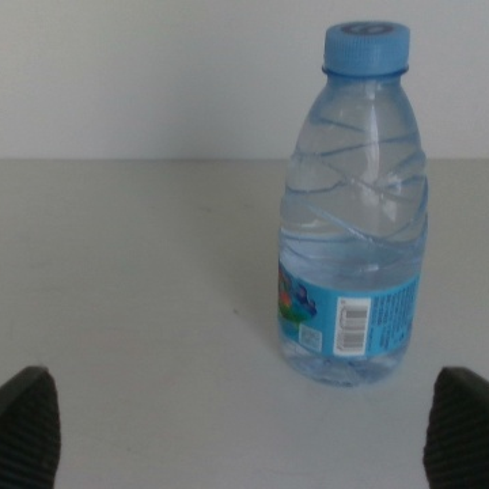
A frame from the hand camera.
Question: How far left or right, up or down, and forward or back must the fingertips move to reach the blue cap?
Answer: 47 millimetres right, 61 millimetres up, 130 millimetres forward

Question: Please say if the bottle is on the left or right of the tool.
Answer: Right

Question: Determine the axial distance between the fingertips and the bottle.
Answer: 140 millimetres

